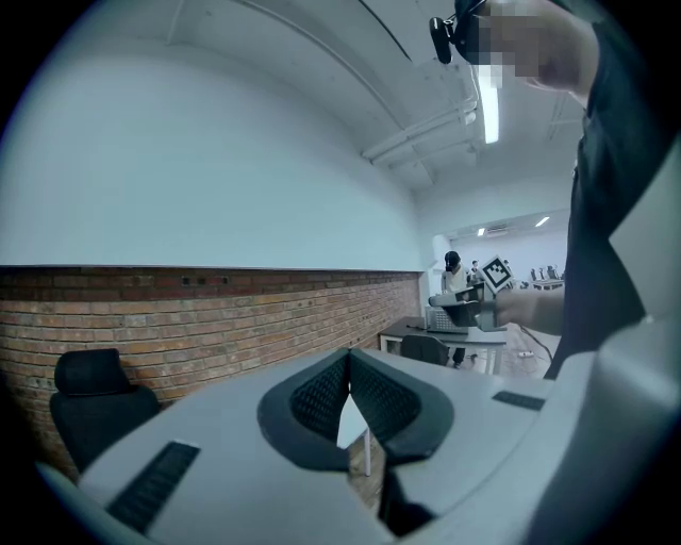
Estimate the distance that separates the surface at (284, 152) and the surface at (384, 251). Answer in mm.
About 1311 mm.

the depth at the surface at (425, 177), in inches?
About 101 in.

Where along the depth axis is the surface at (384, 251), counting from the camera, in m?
About 1.71 m.

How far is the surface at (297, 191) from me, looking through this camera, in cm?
About 95 cm.

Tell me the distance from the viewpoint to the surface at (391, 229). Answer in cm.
About 192 cm.

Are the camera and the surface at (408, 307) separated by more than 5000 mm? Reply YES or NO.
NO.

